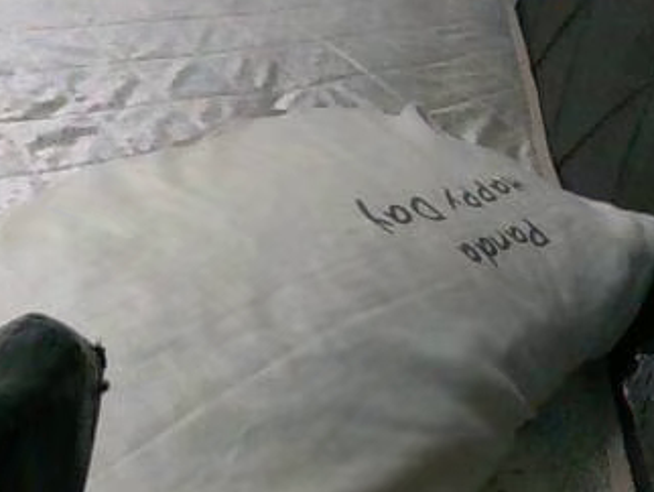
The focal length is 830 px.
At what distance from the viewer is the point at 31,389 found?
0.074 m

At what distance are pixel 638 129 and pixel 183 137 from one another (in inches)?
16.23

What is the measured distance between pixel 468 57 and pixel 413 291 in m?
0.729

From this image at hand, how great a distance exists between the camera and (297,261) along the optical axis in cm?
42.1

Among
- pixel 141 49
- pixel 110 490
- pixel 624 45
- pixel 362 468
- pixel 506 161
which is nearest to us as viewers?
pixel 110 490

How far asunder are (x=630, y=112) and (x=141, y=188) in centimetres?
46.2

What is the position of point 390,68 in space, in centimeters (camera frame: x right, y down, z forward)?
(7.8, -21.3, 103.9)

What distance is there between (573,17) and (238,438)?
786 mm

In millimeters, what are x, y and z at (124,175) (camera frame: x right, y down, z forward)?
(-115, -39, 477)

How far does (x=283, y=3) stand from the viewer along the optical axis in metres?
1.128

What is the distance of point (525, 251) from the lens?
512 millimetres

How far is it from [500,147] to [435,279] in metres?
0.516

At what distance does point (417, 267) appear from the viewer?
0.452m

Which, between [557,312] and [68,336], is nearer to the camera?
[68,336]

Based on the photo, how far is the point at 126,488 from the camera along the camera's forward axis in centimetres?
30.9

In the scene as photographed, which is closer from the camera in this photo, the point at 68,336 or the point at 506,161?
the point at 68,336

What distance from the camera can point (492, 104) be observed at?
3.316 ft

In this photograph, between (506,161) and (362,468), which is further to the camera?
(506,161)

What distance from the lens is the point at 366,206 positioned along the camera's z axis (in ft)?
1.554

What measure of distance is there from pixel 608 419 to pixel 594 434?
21 millimetres

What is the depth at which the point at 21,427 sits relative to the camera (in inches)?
2.72

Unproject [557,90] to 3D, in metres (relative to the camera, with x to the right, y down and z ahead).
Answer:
(0.260, -0.173, 0.966)

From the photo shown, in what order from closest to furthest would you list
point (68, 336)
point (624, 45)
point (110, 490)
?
point (68, 336)
point (110, 490)
point (624, 45)
